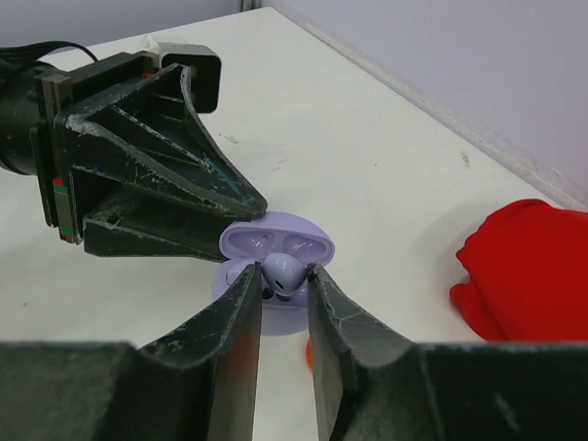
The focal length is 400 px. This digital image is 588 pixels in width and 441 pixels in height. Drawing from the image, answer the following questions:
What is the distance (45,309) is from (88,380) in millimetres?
336

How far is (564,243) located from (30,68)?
0.41 meters

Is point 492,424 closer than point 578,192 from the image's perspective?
Yes

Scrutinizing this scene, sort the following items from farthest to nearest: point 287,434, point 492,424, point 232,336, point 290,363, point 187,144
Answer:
1. point 290,363
2. point 287,434
3. point 187,144
4. point 232,336
5. point 492,424

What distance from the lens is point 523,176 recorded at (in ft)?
1.63

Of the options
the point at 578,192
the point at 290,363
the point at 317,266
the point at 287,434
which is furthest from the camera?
the point at 578,192

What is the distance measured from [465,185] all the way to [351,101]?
192 mm

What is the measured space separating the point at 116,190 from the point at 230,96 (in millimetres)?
372

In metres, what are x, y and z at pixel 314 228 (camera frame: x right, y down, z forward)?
(0.008, 0.003, 0.164)

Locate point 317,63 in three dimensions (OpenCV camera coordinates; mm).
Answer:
(35, -239, 611)

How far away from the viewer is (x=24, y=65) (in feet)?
0.62

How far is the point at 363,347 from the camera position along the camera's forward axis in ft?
0.24

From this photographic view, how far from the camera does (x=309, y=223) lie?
0.17 m

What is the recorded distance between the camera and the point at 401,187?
46.0cm

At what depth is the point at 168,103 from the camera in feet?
0.66

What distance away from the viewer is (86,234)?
177 mm

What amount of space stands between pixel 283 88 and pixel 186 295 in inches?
13.25

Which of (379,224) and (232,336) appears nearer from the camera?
(232,336)

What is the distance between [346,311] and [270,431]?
0.22 m

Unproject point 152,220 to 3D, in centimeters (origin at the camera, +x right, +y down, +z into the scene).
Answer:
(-6.2, 0.0, 17.5)

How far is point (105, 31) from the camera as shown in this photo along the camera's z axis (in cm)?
60.9

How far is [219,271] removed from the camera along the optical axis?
163mm

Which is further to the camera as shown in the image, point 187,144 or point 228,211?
point 187,144
